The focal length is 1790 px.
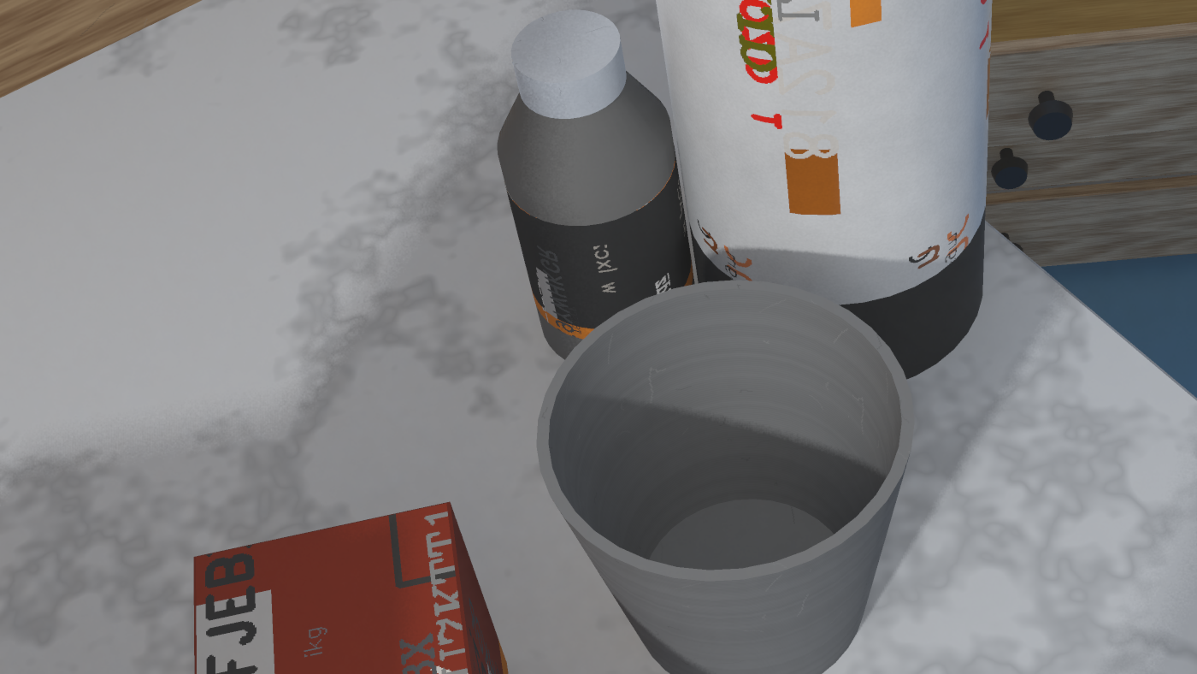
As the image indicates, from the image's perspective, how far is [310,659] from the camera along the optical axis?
0.41 meters

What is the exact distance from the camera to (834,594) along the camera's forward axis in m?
0.43

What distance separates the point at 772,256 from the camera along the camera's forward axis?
496 mm

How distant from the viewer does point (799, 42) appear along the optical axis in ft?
1.42

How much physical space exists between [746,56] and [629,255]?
0.09 m

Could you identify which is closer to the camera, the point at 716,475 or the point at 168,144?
the point at 716,475

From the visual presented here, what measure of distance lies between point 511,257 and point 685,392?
0.13m

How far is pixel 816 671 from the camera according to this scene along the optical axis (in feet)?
1.54

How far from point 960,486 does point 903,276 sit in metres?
0.06

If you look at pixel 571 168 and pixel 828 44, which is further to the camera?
pixel 571 168

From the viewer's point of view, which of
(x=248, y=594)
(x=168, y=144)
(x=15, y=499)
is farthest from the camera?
(x=168, y=144)

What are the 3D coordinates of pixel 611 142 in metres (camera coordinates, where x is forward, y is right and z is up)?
(0.491, 0.004, 0.053)

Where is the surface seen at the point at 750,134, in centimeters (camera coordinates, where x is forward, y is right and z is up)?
(46.3, 3.9, 5.2)

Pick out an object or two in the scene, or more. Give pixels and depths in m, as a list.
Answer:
- bottle [590,178]: 0.493 m

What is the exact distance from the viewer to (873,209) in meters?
0.48

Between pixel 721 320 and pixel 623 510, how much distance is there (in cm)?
5.9

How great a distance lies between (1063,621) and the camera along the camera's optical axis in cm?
47.4

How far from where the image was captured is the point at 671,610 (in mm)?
428
